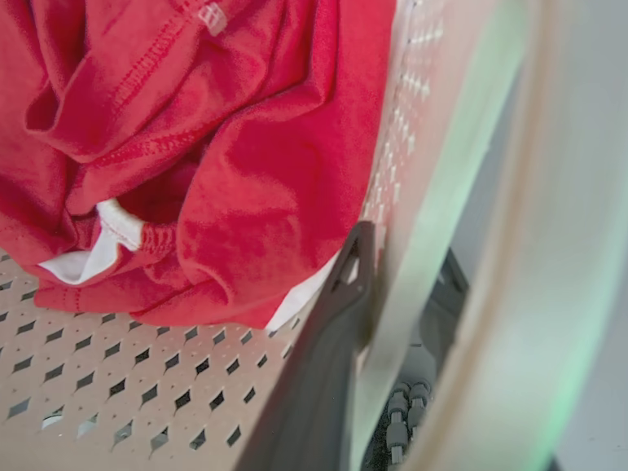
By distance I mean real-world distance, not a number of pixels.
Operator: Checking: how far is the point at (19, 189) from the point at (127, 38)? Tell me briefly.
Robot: It's about 9.2 cm.
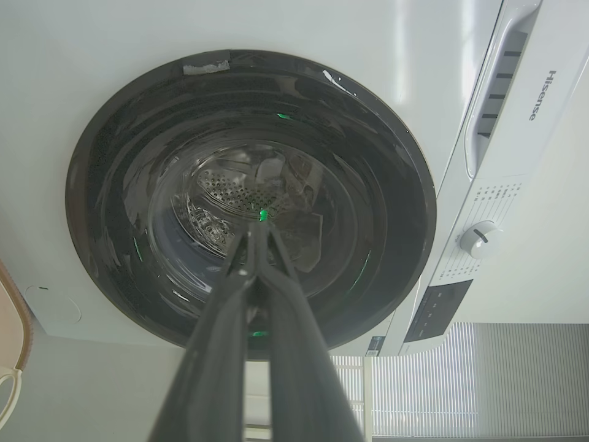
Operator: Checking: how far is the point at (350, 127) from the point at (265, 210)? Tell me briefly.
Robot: It's about 19.5 cm.
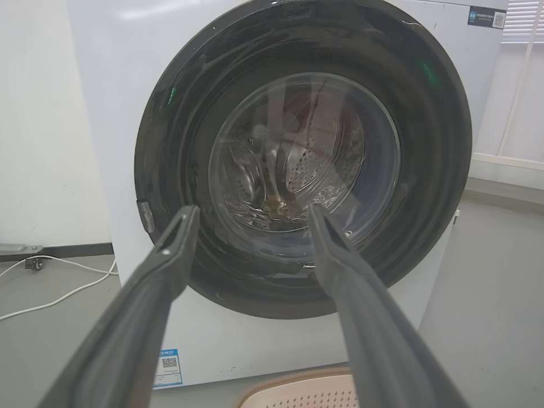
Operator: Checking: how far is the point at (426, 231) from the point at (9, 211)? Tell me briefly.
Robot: It's about 130.0 cm.
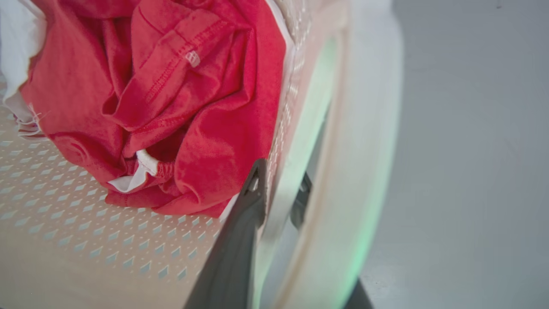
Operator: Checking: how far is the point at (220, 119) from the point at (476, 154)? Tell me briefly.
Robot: It's about 23.9 cm.
